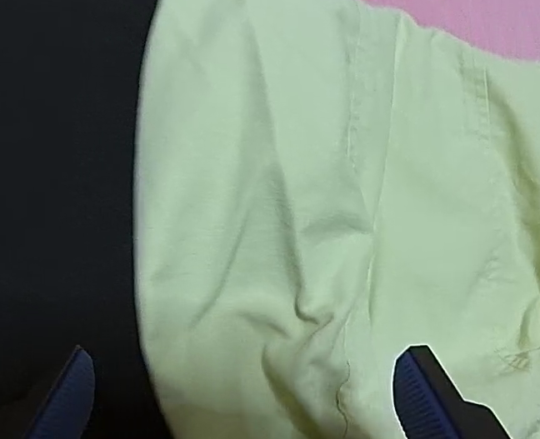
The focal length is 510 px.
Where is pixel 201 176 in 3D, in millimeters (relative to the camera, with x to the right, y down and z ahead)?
(-27, -17, 198)

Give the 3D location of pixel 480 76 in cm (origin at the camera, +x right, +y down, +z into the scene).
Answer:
(11.8, -7.9, 26.1)

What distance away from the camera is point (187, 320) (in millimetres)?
181

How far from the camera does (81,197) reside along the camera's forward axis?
187 millimetres

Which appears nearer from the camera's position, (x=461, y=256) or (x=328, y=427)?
(x=328, y=427)

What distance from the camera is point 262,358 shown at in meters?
0.181

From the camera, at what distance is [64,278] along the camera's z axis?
0.573 ft

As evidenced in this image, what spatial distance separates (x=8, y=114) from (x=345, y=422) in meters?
0.179

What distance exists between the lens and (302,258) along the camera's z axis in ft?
0.632

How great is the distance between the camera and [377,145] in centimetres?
22.9

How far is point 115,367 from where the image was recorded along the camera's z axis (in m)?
0.170

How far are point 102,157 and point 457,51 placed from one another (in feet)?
0.656

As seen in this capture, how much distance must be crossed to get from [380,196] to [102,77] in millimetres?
132

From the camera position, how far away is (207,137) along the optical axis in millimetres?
204

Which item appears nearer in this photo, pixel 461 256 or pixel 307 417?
pixel 307 417

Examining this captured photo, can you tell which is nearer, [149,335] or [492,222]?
[149,335]

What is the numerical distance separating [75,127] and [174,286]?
0.253ft

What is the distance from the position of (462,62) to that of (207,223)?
17.4 centimetres

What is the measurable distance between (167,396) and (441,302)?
0.403 ft

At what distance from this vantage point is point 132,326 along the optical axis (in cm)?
17.7

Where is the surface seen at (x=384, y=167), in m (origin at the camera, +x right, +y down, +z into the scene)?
(0.052, -0.024, 0.229)

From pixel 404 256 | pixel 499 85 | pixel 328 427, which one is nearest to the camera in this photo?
pixel 328 427

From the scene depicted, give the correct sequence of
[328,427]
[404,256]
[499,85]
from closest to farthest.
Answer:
1. [328,427]
2. [404,256]
3. [499,85]
